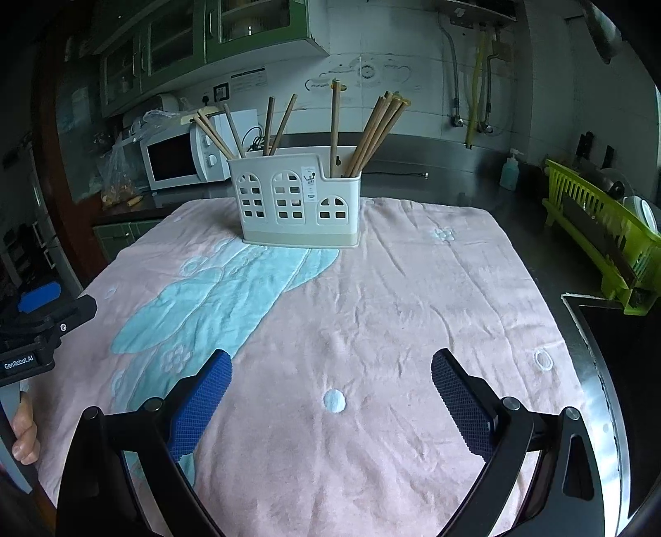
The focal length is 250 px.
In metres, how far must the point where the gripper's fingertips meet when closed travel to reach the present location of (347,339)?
0.12

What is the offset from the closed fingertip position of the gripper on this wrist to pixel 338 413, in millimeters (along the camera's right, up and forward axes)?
(6, -70, 57)

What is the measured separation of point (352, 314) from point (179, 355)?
0.20 meters

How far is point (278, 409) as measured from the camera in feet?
0.62

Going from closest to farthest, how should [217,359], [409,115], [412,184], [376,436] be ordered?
[217,359], [376,436], [412,184], [409,115]

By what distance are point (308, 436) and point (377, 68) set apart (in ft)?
3.70

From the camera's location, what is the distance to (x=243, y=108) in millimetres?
913

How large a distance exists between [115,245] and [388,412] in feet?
4.10

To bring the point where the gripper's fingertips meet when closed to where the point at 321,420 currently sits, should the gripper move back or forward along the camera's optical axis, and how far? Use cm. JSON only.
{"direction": "forward", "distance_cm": 5.2}

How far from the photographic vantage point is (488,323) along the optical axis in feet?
0.81

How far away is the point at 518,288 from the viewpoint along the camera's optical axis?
0.942 feet

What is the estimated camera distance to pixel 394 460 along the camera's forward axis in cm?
15.0

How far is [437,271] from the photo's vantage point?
32.4 centimetres

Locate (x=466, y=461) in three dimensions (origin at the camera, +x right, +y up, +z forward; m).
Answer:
(0.106, -0.140, 0.139)

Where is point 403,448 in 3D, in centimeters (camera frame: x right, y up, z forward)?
(5.6, -12.7, 15.7)

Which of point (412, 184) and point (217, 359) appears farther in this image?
point (412, 184)

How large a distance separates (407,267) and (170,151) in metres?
0.94

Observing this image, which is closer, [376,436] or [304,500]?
[304,500]

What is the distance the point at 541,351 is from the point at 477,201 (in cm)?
53.0

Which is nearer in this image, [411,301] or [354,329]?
[354,329]

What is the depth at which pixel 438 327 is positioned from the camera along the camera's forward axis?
0.815ft

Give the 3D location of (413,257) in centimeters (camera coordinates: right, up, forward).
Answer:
(12.0, 3.4, 35.2)

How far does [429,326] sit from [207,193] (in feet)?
2.50

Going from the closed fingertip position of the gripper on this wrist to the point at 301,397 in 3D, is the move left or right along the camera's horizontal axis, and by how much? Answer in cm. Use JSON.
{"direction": "left", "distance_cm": 2.5}

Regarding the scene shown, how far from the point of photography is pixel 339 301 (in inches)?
11.36

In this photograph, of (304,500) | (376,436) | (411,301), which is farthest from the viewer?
(411,301)

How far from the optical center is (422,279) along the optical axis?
0.31m
